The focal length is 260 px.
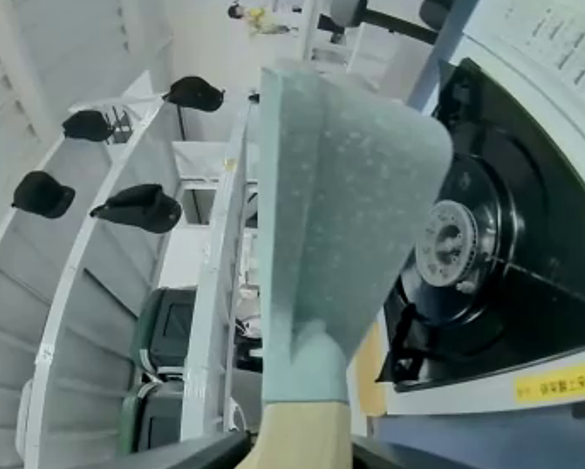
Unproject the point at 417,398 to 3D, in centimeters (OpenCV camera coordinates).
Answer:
(10.6, 13.0, 17.1)

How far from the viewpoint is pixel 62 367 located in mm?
517

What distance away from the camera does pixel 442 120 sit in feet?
0.624

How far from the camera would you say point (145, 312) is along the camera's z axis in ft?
2.377

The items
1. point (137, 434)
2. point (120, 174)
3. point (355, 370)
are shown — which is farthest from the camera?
point (120, 174)

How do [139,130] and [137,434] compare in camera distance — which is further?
[139,130]

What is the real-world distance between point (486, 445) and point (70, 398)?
3.194 feet

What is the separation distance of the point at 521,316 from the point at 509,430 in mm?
130

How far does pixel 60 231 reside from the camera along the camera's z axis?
1.042 m

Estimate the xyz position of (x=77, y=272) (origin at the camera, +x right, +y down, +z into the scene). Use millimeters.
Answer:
(-616, 69, 618)

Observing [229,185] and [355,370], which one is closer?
[355,370]

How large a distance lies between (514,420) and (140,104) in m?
1.746

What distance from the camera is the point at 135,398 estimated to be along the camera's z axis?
525 millimetres

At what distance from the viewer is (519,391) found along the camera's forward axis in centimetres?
9.1

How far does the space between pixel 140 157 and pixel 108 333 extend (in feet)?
2.393

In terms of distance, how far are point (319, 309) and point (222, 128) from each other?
500.1cm

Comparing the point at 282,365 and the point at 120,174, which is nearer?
the point at 282,365

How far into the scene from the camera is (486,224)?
14.1cm

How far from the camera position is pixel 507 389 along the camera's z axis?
0.099 meters

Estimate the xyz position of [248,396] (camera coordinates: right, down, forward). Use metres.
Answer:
(-0.253, 0.875, 1.209)

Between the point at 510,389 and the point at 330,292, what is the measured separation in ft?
0.412

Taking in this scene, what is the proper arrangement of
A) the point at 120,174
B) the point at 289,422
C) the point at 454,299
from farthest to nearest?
the point at 120,174 → the point at 454,299 → the point at 289,422

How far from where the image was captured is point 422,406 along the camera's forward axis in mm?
163
